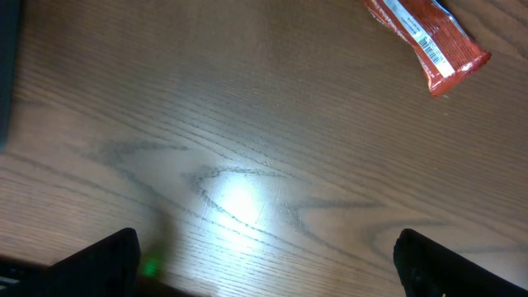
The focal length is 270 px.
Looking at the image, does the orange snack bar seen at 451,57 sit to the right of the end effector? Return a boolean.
true
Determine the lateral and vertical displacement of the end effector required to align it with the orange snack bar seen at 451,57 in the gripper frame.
0.167 m right, 0.042 m up
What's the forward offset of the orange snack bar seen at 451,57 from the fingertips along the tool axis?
roughly 0.179 m
